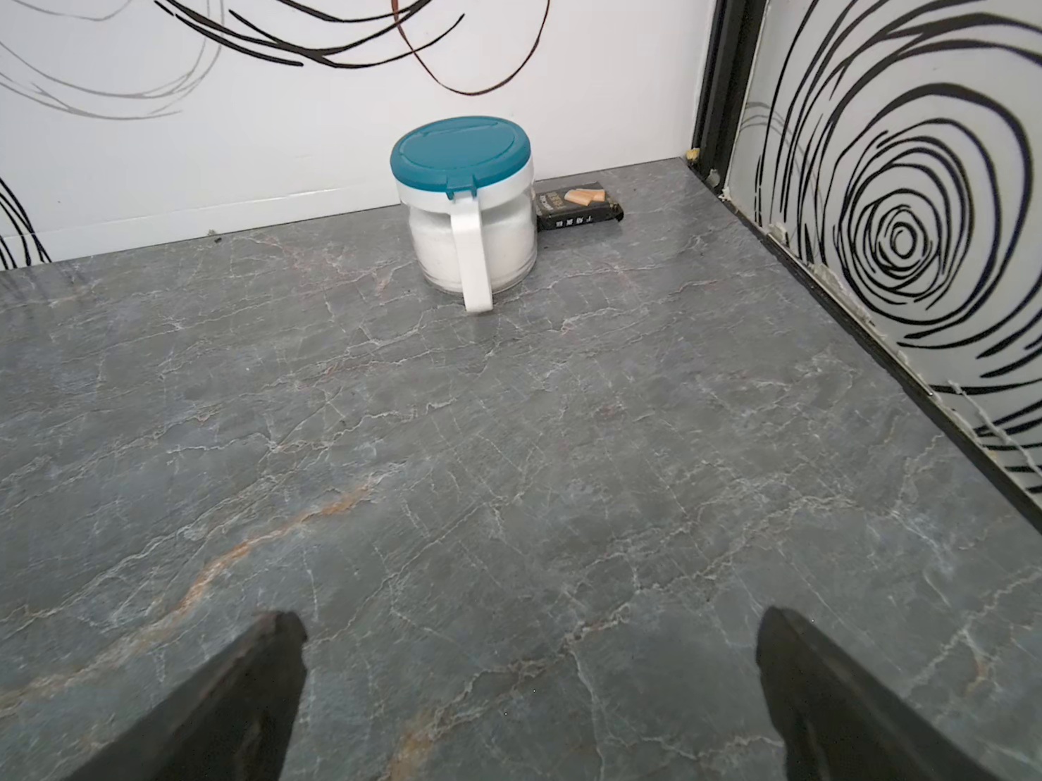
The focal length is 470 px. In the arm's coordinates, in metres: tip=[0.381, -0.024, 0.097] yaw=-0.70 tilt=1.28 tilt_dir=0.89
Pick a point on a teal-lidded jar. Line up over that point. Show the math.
Teal-lidded jar: pixel (463, 213)
Where the gripper would land: (546, 735)
Error right in the image ≈ -0.034 m
Error up in the image ≈ 0.200 m
Image right, in the arm's axes = (cos(yaw), sin(yaw)) = (cos(-0.70), sin(-0.70)) = (0.765, -0.644)
Image up, in the arm's axes = (-sin(yaw), cos(yaw)) = (0.644, 0.765)
Move = error right × image right + error up × image up = -0.034 × (0.765, -0.644) + 0.200 × (0.644, 0.765) = (0.103, 0.175) m
New position = tip + move = (0.381, -0.024) + (0.103, 0.175) = (0.484, 0.151) m
Length of the move = √(0.103² + 0.175²) = 0.203 m
Lined up already (within 0.02 m)? 0.203 ≥ 0.02, so no
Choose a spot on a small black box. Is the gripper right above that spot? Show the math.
Small black box: pixel (579, 206)
Where the gripper would land: (546, 735)
Error right in the image ≈ 0.036 m
Error up in the image ≈ 0.306 m
Image right, in the arm's axes = (cos(yaw), sin(yaw)) = (cos(-0.70), sin(-0.70)) = (0.765, -0.644)
Image up, in the arm's axes = (-sin(yaw), cos(yaw)) = (0.644, 0.765)
Move = error right × image right + error up × image up = 0.036 × (0.765, -0.644) + 0.306 × (0.644, 0.765) = (0.225, 0.211) m
New position = tip + move = (0.381, -0.024) + (0.225, 0.211) = (0.606, 0.187) m
Length of the move = √(0.225² + 0.211²) = 0.308 m
Lined up (within 0.02 m)? 0.308 ≥ 0.02, so no
